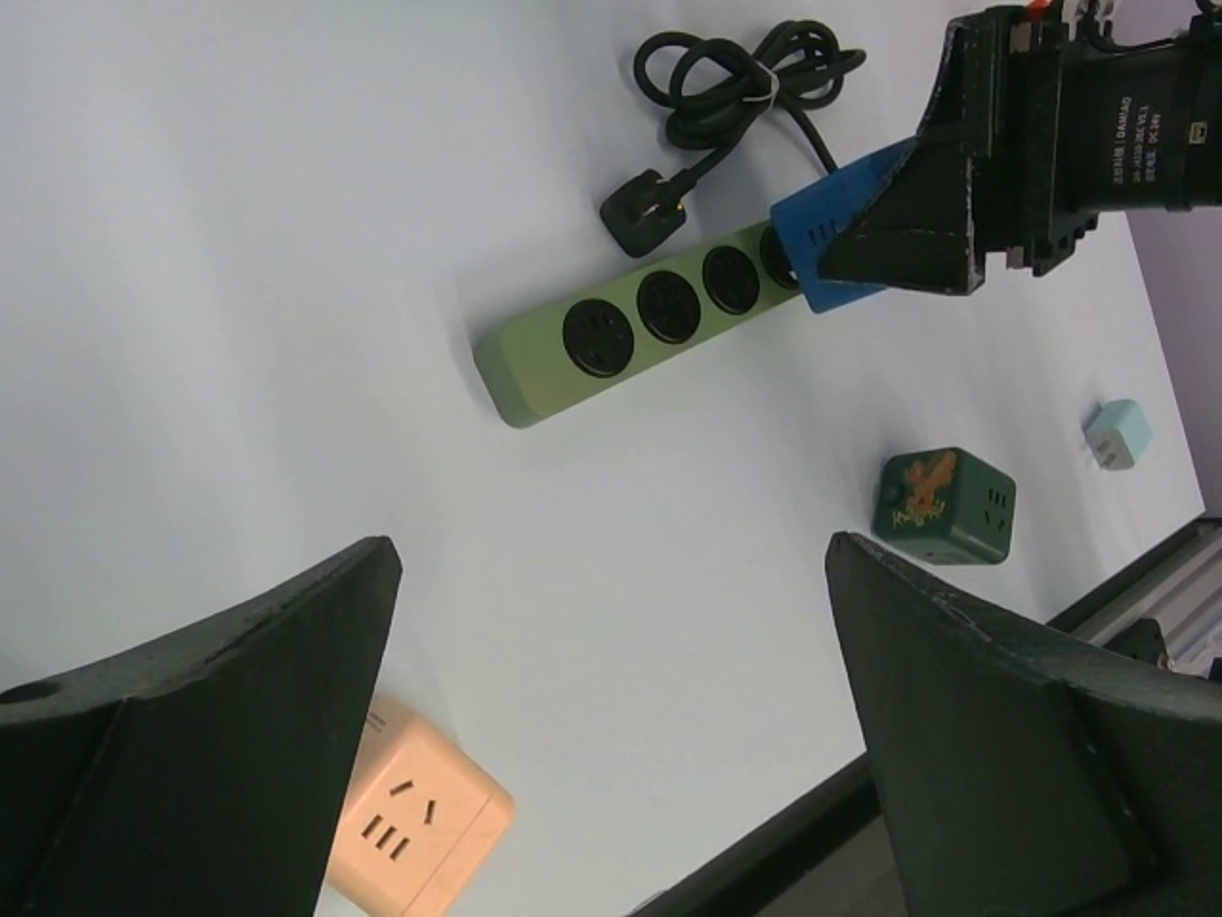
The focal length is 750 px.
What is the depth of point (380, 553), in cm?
14.0
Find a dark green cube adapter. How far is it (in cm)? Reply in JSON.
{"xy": [944, 511], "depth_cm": 42.3}
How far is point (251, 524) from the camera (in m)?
0.289
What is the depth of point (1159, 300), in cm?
71.1
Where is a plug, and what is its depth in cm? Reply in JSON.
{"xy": [642, 214], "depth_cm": 37.6}
